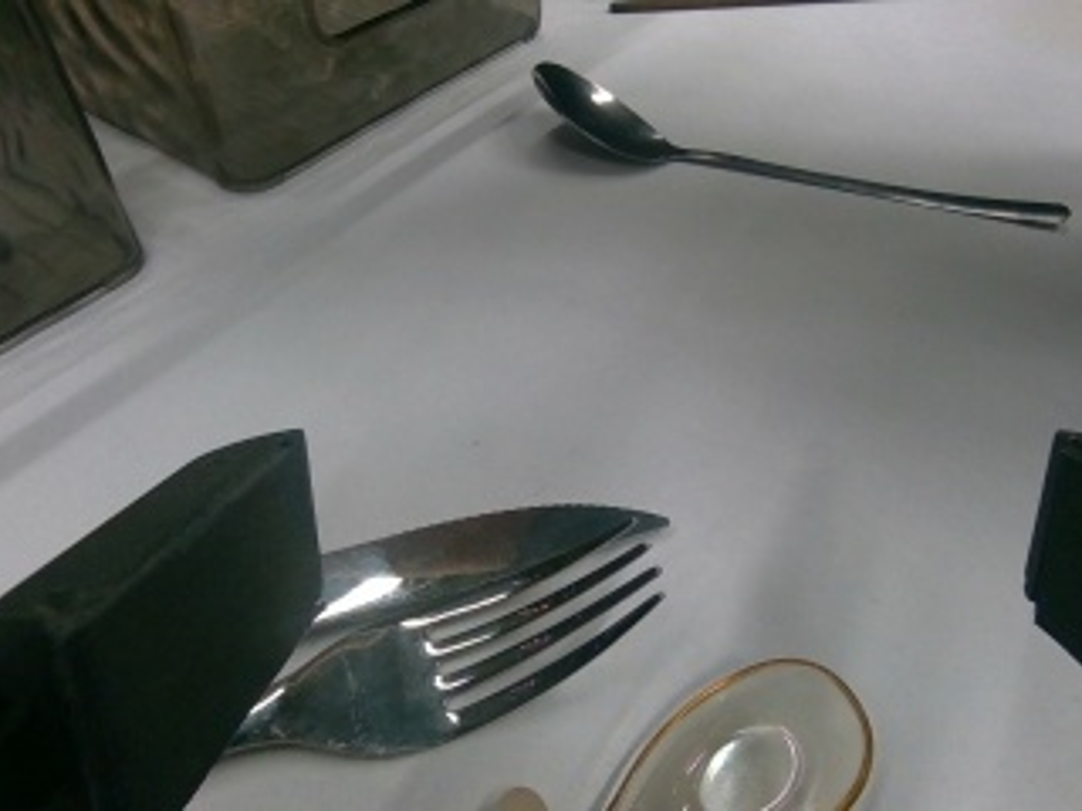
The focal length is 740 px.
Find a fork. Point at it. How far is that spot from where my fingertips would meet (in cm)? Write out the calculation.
Where the fingertips would meet: pixel (668, 454), depth ~ 11.4 cm
Fork: pixel (370, 701), depth ~ 12.2 cm
Ahead = object depth - fingertip depth = 12.2 - 11.4 = 0.8 cm
Right of the fingertips ~ -4.9 cm
Down from the fingertips ~ 4.2 cm
Total distance = sqrt(ahead**2 + right**2 + down**2) = sqrt(0.8**2 + (-4.9)**2 + 4.2**2) = 6.5 cm
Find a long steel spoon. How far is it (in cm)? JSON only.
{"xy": [606, 123], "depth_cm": 23.3}
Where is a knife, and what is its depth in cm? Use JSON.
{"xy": [464, 559], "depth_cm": 14.2}
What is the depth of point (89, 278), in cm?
17.2
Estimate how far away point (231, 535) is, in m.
0.073
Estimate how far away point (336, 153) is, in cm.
22.5
